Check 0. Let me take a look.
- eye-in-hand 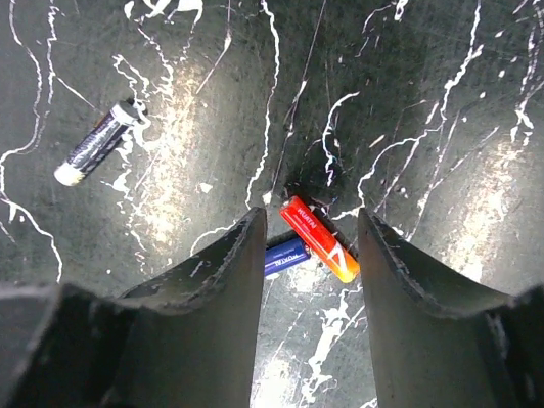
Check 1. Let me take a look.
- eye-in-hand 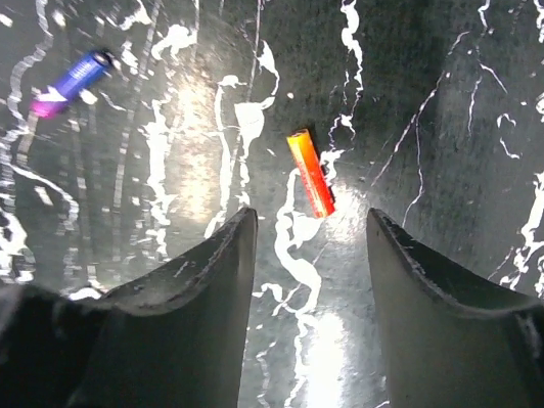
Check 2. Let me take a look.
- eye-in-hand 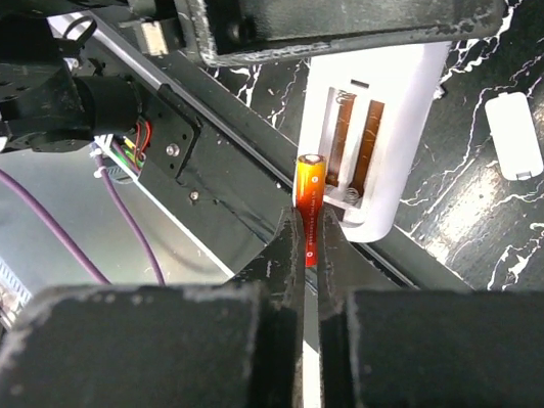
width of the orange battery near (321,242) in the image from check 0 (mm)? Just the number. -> 10
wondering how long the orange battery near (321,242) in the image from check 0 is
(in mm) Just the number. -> 44
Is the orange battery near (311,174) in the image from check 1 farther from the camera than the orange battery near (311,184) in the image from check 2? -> Yes
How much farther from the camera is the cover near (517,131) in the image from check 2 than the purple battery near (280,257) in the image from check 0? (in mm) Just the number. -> 116
